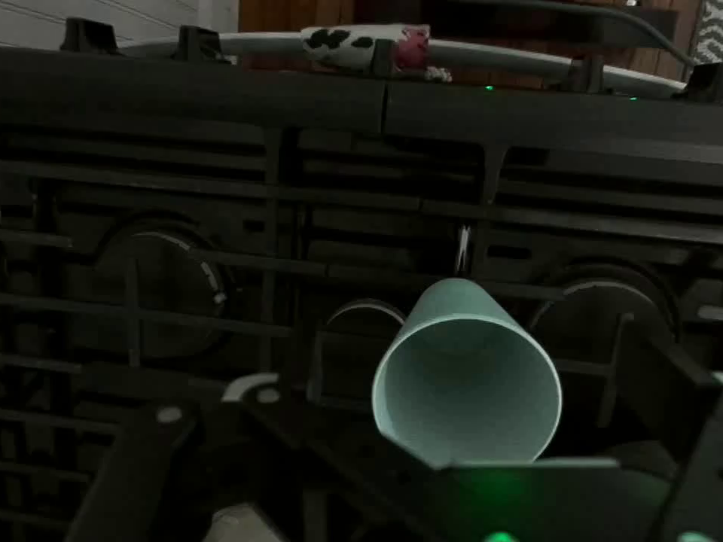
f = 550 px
Euclidean distance the spot at pixel (126, 262) to the spot at pixel (531, 356) (mm): 290
the spot at pixel (629, 149) or the spot at pixel (338, 336) farther away: spot at pixel (338, 336)
the spot at pixel (126, 262) depth (mm): 403
